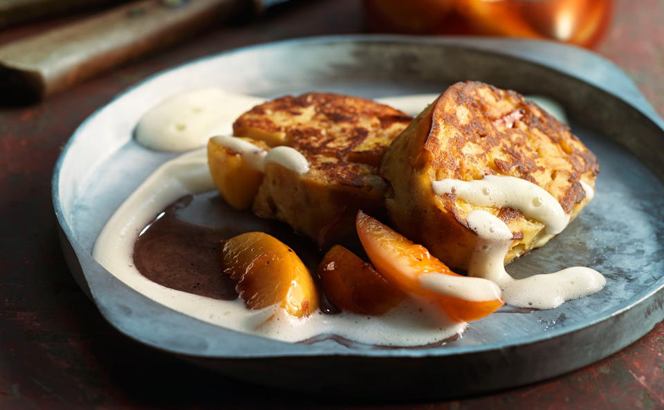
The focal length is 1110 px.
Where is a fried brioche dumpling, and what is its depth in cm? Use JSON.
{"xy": [477, 154], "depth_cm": 44.2}
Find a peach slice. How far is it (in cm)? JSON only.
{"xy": [425, 273], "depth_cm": 39.7}
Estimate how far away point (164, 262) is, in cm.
43.9
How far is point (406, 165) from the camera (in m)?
0.43
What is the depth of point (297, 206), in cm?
44.9
